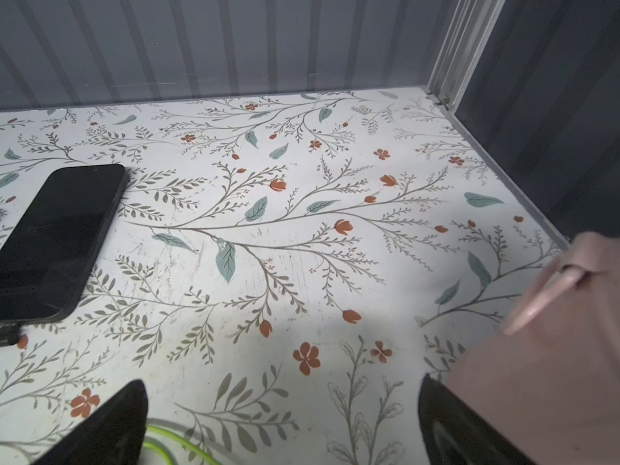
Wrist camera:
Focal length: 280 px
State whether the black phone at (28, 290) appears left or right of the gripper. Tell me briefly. Relative to my fingers, the black phone at (28, 290) is on my left.
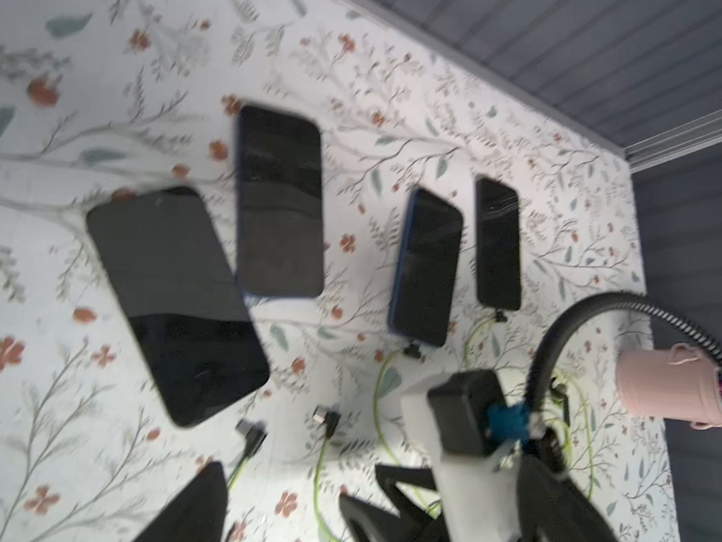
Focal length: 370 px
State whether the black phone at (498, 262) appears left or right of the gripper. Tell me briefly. Relative to my fingers, the black phone at (498, 262) is on my right.
